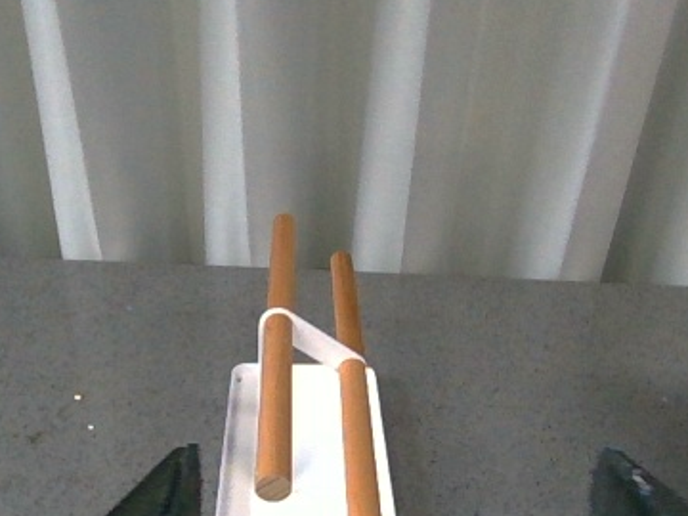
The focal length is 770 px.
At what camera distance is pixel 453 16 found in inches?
24.59

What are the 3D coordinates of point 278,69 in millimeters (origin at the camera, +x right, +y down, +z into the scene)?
(-55, -154, 640)

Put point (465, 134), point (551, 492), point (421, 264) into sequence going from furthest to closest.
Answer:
point (421, 264) > point (465, 134) > point (551, 492)

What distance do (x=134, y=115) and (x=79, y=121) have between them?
0.175ft

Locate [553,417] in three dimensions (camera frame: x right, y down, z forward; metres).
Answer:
(0.153, 0.117, 0.555)

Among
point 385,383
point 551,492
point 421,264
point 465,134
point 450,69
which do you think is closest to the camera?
point 551,492

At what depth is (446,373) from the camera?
597 mm

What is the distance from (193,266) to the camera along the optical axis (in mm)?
728

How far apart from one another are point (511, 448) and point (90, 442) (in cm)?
28.5

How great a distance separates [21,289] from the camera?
0.671 metres

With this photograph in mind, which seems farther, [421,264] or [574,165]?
[421,264]

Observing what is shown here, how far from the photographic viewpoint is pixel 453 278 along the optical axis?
0.743 meters

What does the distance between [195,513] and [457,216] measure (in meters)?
0.663

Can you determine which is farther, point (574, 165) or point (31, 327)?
point (574, 165)

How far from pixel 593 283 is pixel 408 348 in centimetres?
23.4

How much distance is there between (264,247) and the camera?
730mm

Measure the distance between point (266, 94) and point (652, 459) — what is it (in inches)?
16.12

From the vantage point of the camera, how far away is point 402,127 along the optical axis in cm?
66.4

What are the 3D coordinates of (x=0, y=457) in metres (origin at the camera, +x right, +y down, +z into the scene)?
(-0.223, 0.130, 0.479)

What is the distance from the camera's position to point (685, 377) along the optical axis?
61.4cm

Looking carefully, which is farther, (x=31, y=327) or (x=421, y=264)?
(x=421, y=264)

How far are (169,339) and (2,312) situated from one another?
0.493ft

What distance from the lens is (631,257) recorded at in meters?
0.793
